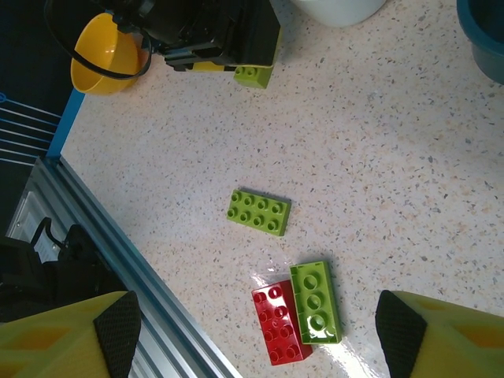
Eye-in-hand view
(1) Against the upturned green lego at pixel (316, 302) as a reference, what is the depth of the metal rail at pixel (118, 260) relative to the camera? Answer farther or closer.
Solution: Farther
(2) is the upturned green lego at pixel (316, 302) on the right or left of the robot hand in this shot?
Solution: Right
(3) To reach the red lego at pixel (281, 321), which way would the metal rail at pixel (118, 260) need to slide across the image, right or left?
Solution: Right
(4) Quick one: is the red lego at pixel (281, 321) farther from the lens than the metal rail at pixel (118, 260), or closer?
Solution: Closer
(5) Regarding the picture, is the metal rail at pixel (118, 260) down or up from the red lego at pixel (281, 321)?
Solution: Up
